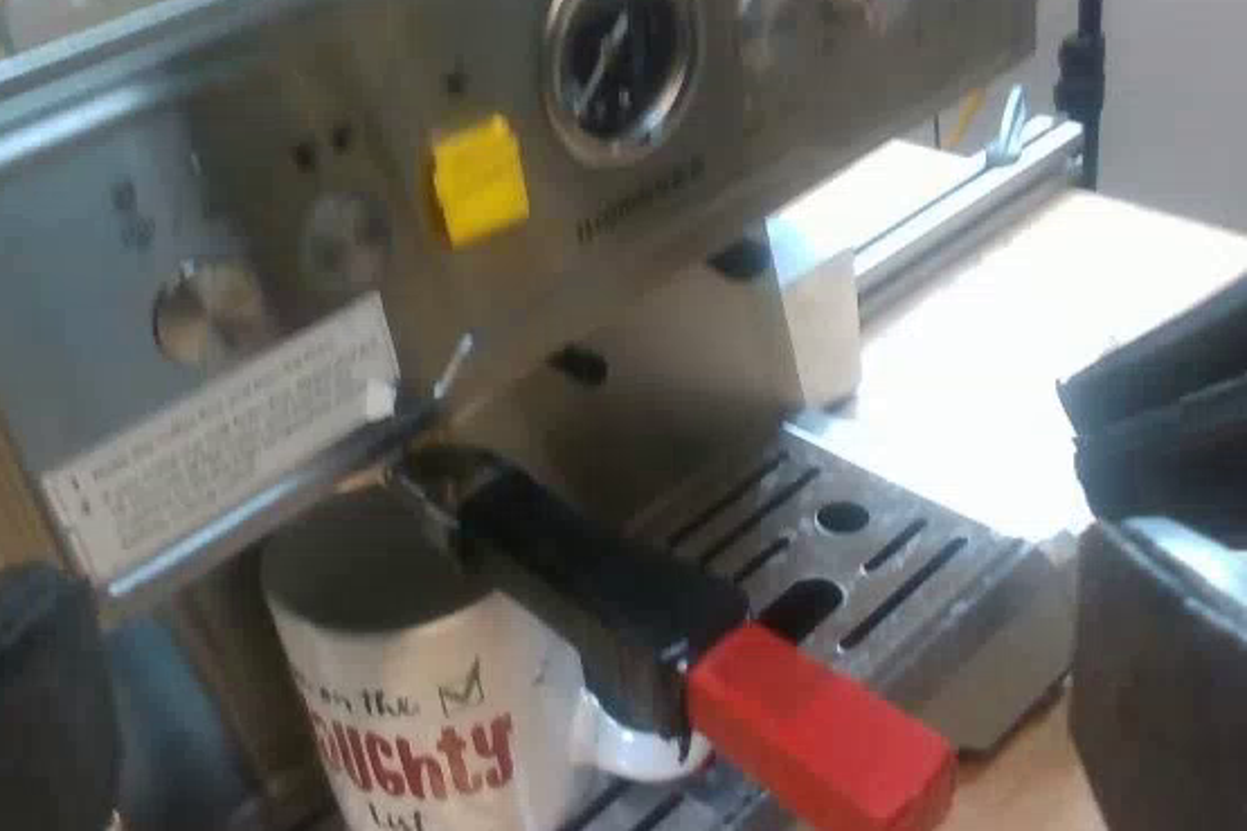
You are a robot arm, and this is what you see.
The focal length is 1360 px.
the white mug seen at (453, 712) distance to camera: 35.4cm
measured distance the espresso machine seen at (293, 120) to the label seen at (149, 487): 6.9cm
the label seen at (149, 487) len: 6.8cm
